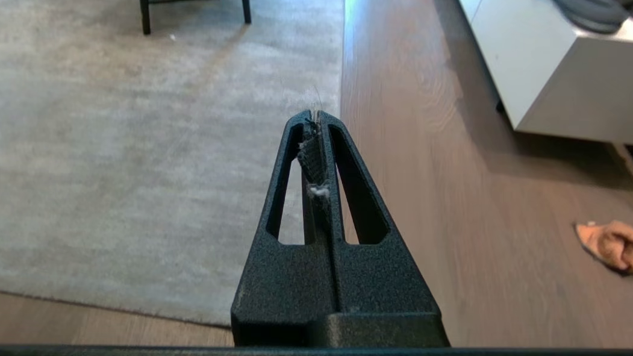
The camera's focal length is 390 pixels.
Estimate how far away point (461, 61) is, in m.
1.511
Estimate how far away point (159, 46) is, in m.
1.437
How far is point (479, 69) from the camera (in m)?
1.478
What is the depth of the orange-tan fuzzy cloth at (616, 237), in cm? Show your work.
True span ≈ 10.5 cm
Edge pixels: (600, 260), (626, 224)
Span in pixels = √((626 - 600)² + (260 - 224)²) = 44 px
Depth = focal length · true span / span in pixels = 390 · 10.5 / 44 = 93.1 cm
